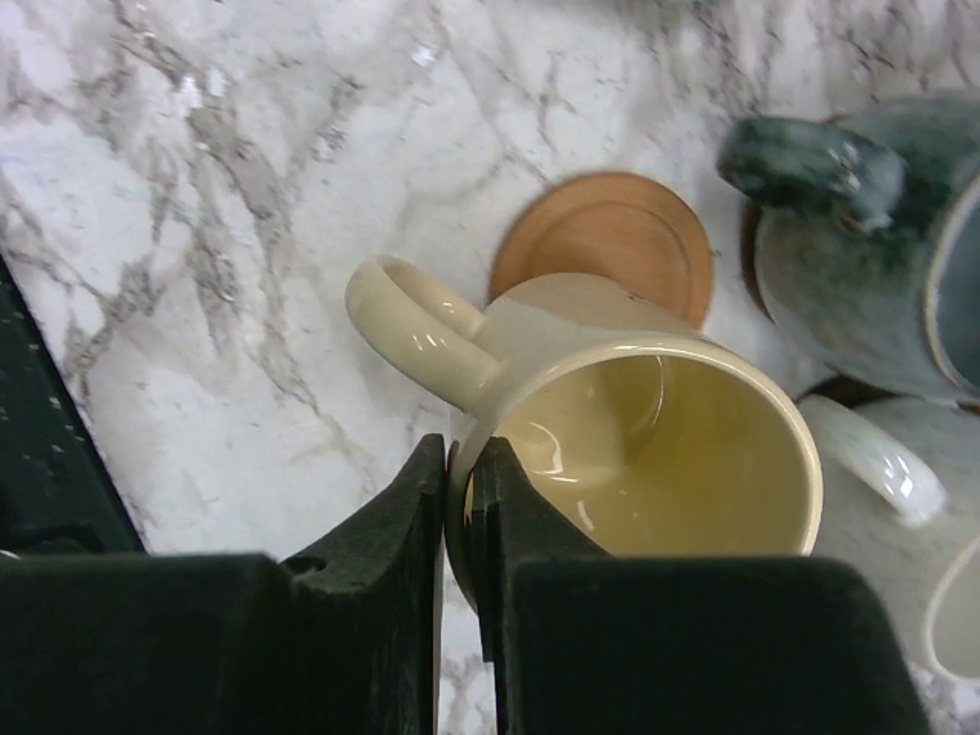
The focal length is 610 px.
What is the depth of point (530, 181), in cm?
22.0
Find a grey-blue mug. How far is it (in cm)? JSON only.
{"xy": [858, 261], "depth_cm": 17.1}
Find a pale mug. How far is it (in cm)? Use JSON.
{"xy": [868, 455], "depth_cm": 19.0}
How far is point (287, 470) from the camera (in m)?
0.240
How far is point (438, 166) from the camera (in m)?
0.213
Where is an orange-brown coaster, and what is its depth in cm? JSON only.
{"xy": [605, 230], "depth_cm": 22.5}
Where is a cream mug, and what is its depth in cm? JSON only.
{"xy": [659, 444], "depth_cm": 18.7}
